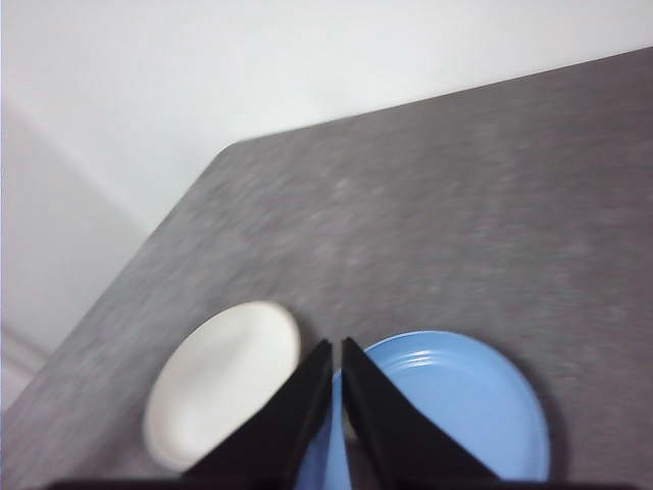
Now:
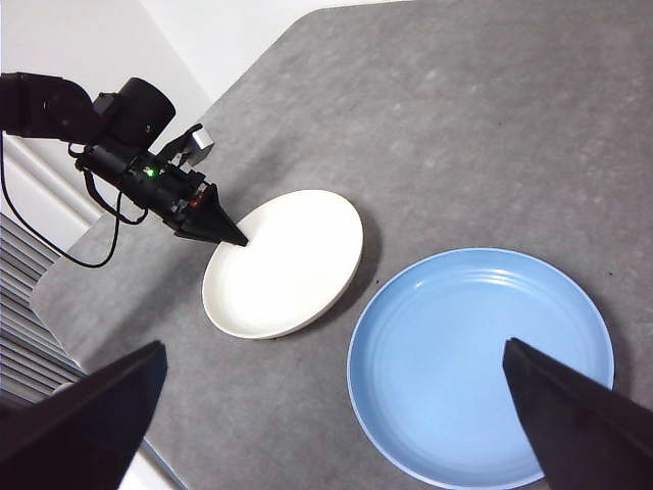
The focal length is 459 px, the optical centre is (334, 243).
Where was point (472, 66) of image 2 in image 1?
[375, 172]
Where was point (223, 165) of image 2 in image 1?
[161, 297]
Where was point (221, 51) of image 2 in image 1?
[151, 188]
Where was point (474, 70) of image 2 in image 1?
[377, 175]
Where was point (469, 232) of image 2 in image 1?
[398, 318]
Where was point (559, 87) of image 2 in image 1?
[448, 178]
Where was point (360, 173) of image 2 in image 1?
[292, 281]
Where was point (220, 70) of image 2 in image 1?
[153, 205]
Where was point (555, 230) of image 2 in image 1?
[470, 303]
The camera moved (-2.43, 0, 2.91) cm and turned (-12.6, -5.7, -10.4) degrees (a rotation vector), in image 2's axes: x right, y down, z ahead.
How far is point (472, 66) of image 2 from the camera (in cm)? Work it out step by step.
Match in image 1: (375, 172)
Lens distortion: small
With the camera's turn undone = (375, 172) rotated by (12.6, 5.7, 10.4) degrees = (448, 75)
Shift in x = 448 - 472 = -24 px
Pixels from centre = 448 - 334 = 114 px
Depth = (focal length * move right - pixels from centre * move ahead) / shift = (459 * (-2.43) - 114 * 2.91) / (-24) = (-1115.37 - 331.74) / (-24) = -1447.11 / (-24) = 60.3 cm
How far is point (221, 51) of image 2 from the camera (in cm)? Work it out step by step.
Match in image 1: (151, 188)
Lens distortion: small
With the camera's turn undone = (151, 188) rotated by (12.6, 5.7, 10.4) degrees = (215, 56)
Shift in x = 215 - 221 = -6 px, too small to triangulate
Estimated depth: about 127.7 cm
